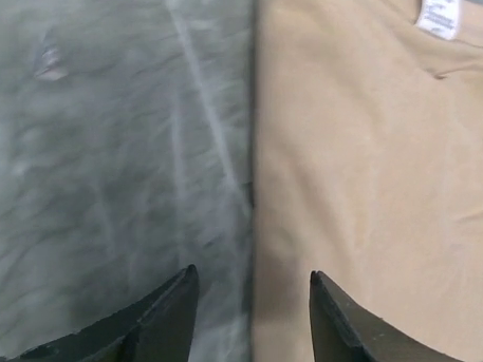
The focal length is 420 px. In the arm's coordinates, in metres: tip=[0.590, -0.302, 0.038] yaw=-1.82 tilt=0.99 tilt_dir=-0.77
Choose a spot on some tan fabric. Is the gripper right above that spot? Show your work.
Tan fabric: at (400, 136)
Where the gripper would land: (230, 272)
Gap right in the image ≈ 0.087 m
Gap up in the image ≈ 0.059 m
Image right, in the arm's axes = (cos(yaw), sin(yaw)) = (cos(-1.82), sin(-1.82)) = (-0.247, -0.969)
Image up, in the arm's axes = (-sin(yaw), cos(yaw)) = (0.969, -0.247)
Move = gap right · image right + gap up · image up = 0.087 · (-0.247, -0.969) + 0.059 · (0.969, -0.247) = (0.036, -0.099) m
Goal = tip + move = (0.590, -0.302) + (0.036, -0.099) = (0.626, -0.401) m
Distance to move = √(0.036² + (-0.099)²) = 0.105 m
Lined up (within 0.02 m)? 0.105 ≥ 0.02, so no
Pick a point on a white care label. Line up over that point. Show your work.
White care label: at (440, 13)
Where the gripper would land: (230, 272)
Gap right in the image ≈ 0.120 m
Gap up in the image ≈ 0.127 m
Image right, in the arm's axes = (cos(yaw), sin(yaw)) = (cos(-1.82), sin(-1.82)) = (-0.247, -0.969)
Image up, in the arm's axes = (-sin(yaw), cos(yaw)) = (0.969, -0.247)
Move = gap right · image right + gap up · image up = 0.120 · (-0.247, -0.969) + 0.127 · (0.969, -0.247) = (0.093, -0.148) m
Goal = tip + move = (0.590, -0.302) + (0.093, -0.148) = (0.683, -0.450) m
Distance to move = √(0.093² + (-0.148)²) = 0.175 m
Lined up already (within 0.02 m)? 0.175 ≥ 0.02, so no
